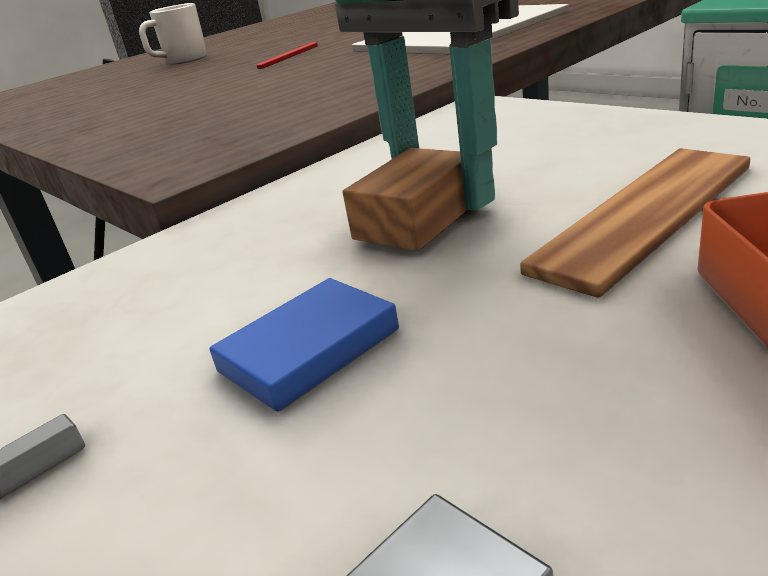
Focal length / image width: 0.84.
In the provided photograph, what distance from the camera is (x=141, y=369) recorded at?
382mm

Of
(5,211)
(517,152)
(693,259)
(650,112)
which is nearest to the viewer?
(693,259)

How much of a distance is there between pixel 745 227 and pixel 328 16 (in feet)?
4.433

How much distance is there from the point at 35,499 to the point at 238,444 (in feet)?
0.312

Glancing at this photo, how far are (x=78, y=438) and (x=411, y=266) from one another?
0.226 meters

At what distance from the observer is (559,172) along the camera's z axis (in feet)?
1.784

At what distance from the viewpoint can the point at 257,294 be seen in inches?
17.31

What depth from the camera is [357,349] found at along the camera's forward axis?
0.355 metres

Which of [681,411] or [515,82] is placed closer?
[681,411]

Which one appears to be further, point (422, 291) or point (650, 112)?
point (650, 112)

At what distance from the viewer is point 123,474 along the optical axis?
30.6cm

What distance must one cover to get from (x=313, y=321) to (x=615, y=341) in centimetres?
16.2

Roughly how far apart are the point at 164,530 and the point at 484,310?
0.206 meters

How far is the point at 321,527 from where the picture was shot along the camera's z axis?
10.30 inches

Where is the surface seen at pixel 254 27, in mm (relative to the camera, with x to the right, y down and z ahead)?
(-312, -627, 1560)

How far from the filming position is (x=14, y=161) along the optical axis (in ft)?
2.832

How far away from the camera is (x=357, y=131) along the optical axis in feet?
2.341

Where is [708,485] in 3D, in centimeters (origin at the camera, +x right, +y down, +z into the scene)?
(12.6, 7.6, 25.1)

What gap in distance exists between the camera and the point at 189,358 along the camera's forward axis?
0.384 meters

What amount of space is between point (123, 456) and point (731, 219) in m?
0.347

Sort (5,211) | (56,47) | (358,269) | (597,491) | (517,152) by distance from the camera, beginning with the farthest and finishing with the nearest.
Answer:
1. (56,47)
2. (5,211)
3. (517,152)
4. (358,269)
5. (597,491)

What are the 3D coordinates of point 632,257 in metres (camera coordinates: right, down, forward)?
(0.149, -0.018, 0.389)

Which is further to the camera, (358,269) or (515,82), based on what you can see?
(515,82)
